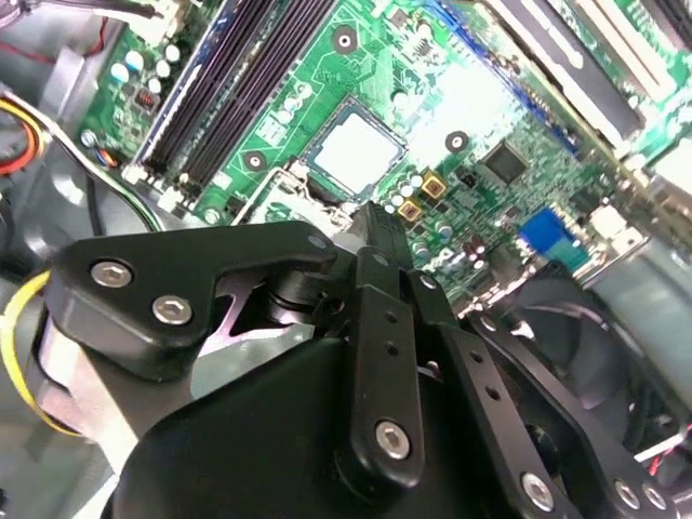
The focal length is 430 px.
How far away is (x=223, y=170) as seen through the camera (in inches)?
9.10

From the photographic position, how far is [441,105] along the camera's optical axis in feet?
0.696

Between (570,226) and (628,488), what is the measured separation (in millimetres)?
186

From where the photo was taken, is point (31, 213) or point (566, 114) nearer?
point (566, 114)

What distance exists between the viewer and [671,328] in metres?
0.176

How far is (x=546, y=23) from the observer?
13.0 cm

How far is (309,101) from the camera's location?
0.211m

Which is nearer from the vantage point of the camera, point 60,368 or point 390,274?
point 60,368

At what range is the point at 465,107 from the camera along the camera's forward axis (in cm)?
21.3

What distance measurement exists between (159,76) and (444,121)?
139 mm

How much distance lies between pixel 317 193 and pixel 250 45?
80 mm

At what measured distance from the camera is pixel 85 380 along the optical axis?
6.8cm

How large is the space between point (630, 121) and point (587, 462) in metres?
0.118

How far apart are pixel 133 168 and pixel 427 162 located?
0.489 ft

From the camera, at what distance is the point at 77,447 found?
22.6cm

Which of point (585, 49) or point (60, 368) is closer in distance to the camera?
point (60, 368)

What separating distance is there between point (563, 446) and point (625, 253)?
0.517 feet

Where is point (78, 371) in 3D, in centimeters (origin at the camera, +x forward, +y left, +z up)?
(6.8, 4.3, -1.8)

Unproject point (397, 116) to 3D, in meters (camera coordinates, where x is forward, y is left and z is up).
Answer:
(0.215, -0.026, 0.071)

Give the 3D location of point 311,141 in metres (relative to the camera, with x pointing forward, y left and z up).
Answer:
(0.222, 0.017, 0.060)

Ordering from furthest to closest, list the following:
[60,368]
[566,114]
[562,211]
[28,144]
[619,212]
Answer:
[562,211] > [619,212] > [28,144] > [566,114] > [60,368]

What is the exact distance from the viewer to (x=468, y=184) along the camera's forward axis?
228 mm

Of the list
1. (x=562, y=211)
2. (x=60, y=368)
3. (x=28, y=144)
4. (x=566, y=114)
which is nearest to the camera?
(x=60, y=368)
